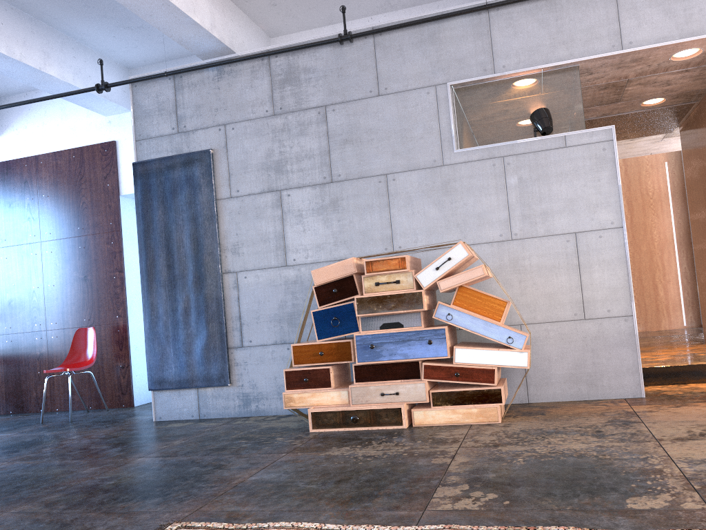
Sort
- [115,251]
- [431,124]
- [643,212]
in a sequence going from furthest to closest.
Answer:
[643,212], [115,251], [431,124]

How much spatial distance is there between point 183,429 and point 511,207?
10.9ft

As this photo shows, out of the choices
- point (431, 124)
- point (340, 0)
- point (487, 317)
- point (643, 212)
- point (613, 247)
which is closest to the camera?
point (487, 317)

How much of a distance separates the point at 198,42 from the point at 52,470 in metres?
3.82

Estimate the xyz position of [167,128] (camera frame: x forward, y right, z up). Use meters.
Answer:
(5.89, -2.05, 1.45)

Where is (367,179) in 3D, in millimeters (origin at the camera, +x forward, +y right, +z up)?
(5352, -99, 863)

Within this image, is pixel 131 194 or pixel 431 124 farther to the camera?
pixel 131 194

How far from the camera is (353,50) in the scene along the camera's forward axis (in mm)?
5417

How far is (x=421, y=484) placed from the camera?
2974 millimetres

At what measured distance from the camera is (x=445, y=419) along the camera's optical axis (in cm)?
435

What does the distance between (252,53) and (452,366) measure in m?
3.46

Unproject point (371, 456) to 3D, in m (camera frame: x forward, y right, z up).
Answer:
(3.63, -0.04, -1.06)

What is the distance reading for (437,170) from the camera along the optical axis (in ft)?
17.0

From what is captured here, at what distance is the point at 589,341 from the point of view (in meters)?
4.84

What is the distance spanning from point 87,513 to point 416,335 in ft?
7.72

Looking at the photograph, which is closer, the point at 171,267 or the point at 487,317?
the point at 487,317

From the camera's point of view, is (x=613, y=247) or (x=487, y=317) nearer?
(x=487, y=317)

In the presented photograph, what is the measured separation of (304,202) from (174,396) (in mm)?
2226

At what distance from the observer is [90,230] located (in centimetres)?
730

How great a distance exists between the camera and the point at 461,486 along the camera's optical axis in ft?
9.45

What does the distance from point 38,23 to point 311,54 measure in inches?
109

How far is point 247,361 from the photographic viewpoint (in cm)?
560

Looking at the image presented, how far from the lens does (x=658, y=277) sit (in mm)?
9262
